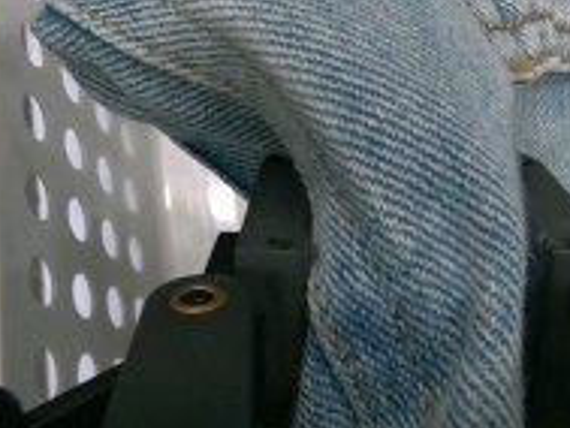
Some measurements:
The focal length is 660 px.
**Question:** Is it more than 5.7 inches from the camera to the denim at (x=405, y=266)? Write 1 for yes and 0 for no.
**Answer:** 0

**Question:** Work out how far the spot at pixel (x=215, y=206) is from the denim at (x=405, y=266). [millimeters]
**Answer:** around 123 millimeters

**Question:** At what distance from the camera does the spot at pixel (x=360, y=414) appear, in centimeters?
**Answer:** around 7.6 centimeters

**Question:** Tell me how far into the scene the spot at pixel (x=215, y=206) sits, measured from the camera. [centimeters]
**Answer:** around 19.2 centimeters

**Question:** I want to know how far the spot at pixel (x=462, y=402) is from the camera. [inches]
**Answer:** around 2.7 inches

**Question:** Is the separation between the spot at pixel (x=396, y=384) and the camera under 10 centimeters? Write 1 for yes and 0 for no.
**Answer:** 1

